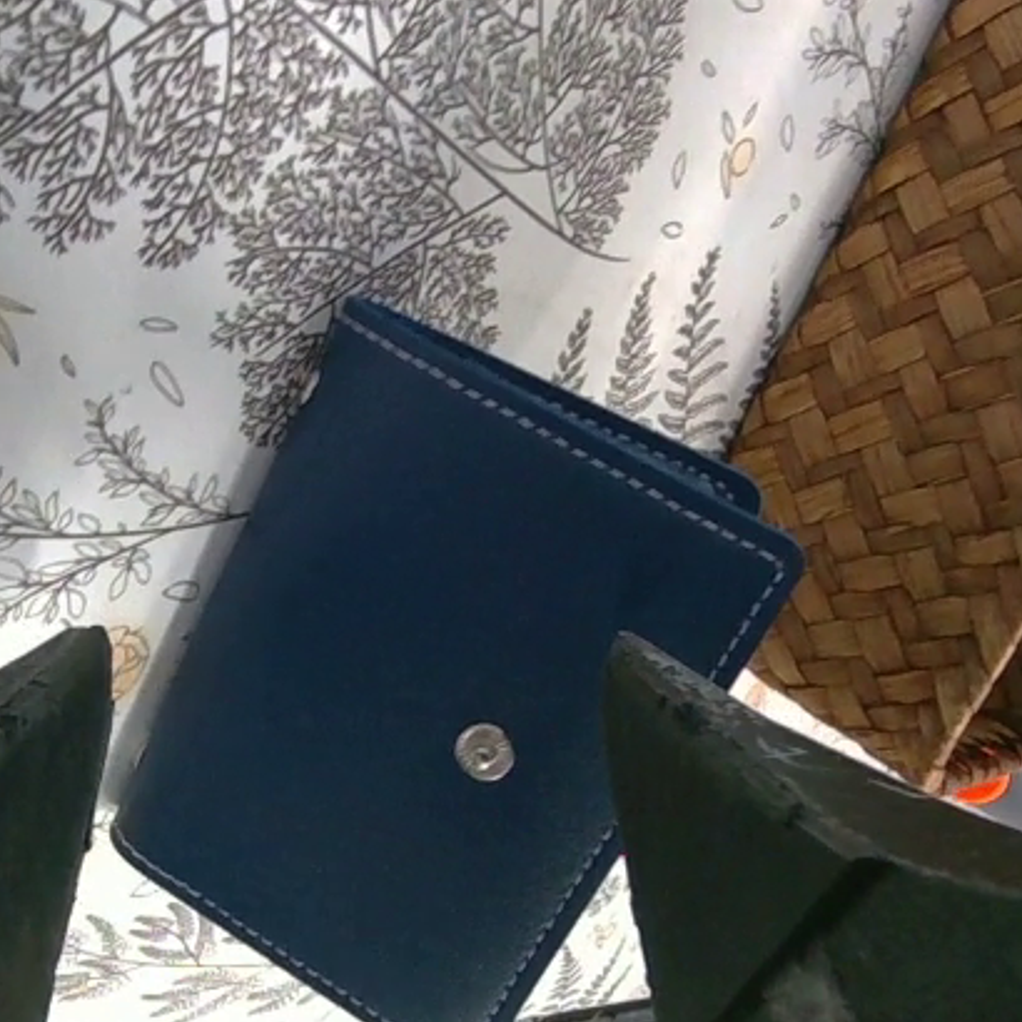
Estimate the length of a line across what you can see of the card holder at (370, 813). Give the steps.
Physical size: about 10.7 cm
Edges: (248, 944), (592, 410)
Apparent size = sqrt((592 - 248)^2 + (944 - 410)^2) = 635 px
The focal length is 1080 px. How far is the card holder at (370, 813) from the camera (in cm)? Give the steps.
Depth = focal length * physical size / apparent size = 1080 * 10.7 / 635 = 18.2 cm
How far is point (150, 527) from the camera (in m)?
0.171
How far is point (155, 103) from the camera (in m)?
0.138
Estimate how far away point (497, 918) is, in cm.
17.1
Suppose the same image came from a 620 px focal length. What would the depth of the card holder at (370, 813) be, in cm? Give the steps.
Depth = focal length * physical size / apparent size = 620 * 10.7 / 635 = 10.4 cm
